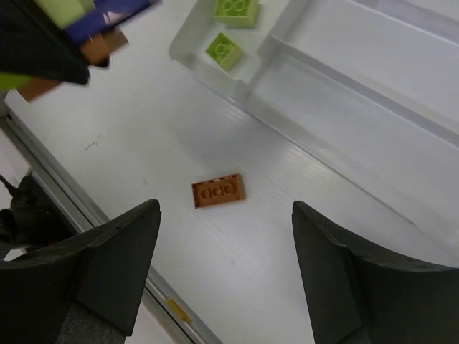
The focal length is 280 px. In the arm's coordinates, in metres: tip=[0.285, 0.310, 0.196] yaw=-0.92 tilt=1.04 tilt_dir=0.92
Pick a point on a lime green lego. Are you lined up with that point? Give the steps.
Lime green lego: pixel (232, 12)
Spot straight below the gripper: (297, 204)
Gap right in the picture ≈ -0.067 m
Gap up in the picture ≈ 0.229 m
Picture right, in the arm's axes = (cos(yaw), sin(yaw)) = (cos(-0.92), sin(-0.92)) = (0.606, -0.796)
Picture up, in the arm's axes = (-sin(yaw), cos(yaw)) = (0.796, 0.606)
Move = gap right × picture right + gap up × picture up = -0.067 × (0.606, -0.796) + 0.229 × (0.796, 0.606) = (0.142, 0.192) m
New position = tip + move = (0.285, 0.310) + (0.142, 0.192) = (0.427, 0.502) m
Distance to move = √(0.142² + 0.192²) = 0.239 m
Lined up (within 0.02 m)? 0.239 ≥ 0.02, so no
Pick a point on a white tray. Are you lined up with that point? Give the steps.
White tray: pixel (384, 132)
Spot straight below the gripper: (297, 204)
Gap right in the picture ≈ 0.090 m
Gap up in the picture ≈ 0.071 m
Picture right, in the arm's axes = (cos(yaw), sin(yaw)) = (cos(-0.92), sin(-0.92)) = (0.606, -0.796)
Picture up, in the arm's axes = (-sin(yaw), cos(yaw)) = (0.796, 0.606)
Move = gap right × picture right + gap up × picture up = 0.090 × (0.606, -0.796) + 0.071 × (0.796, 0.606) = (0.111, -0.029) m
New position = tip + move = (0.285, 0.310) + (0.111, -0.029) = (0.396, 0.281) m
Distance to move = √(0.111² + (-0.029)²) = 0.115 m
Lined up (within 0.02 m)? 0.115 ≥ 0.02, so no
